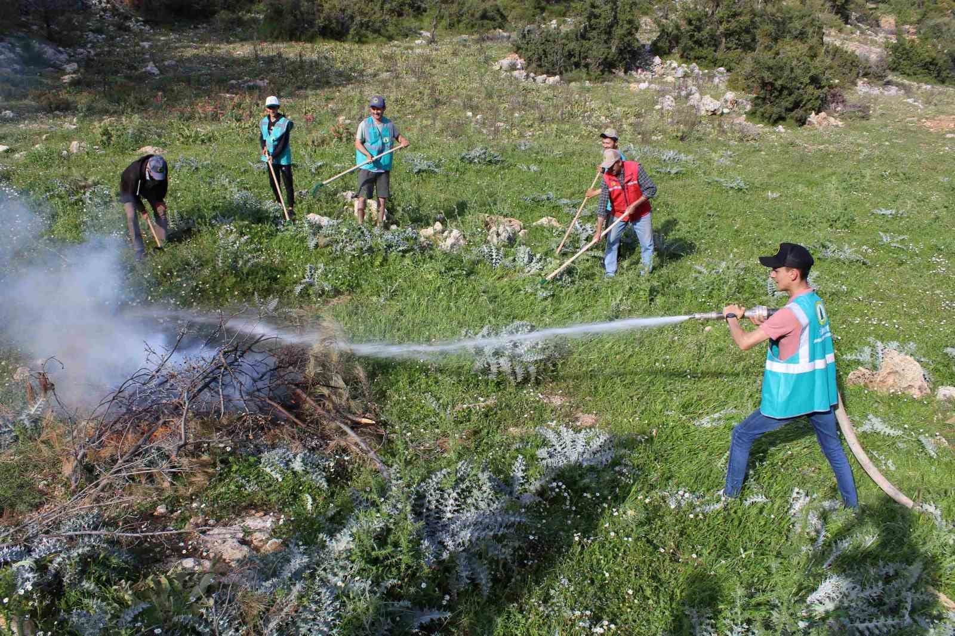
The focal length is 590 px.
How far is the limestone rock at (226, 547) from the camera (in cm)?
397.7
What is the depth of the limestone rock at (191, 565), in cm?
380.0
